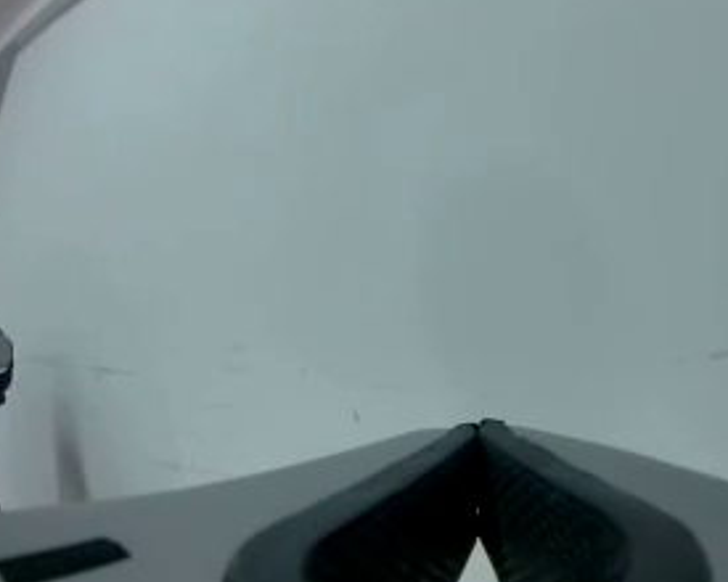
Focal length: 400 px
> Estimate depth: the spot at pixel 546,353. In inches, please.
approximately 16.2 inches
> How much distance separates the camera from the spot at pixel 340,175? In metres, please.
approximately 0.538 metres
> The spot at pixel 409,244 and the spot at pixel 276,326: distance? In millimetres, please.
approximately 220 millimetres
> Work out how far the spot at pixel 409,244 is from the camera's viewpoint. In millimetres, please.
approximately 489 millimetres
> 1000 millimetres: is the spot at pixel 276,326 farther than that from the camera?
no
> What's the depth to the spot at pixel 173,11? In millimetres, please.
approximately 763 millimetres
